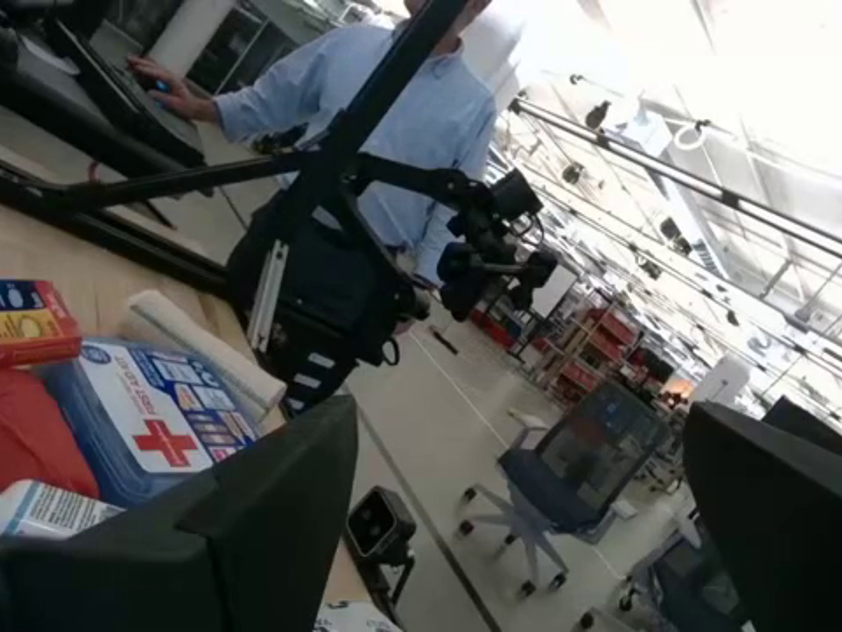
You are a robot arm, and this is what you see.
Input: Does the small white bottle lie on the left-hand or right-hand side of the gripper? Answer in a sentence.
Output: I'm going with left.
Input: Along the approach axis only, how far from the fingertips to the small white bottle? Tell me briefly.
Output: Approximately 0.12 meters.
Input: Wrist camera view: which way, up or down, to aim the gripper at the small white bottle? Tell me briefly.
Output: Down, in the image.
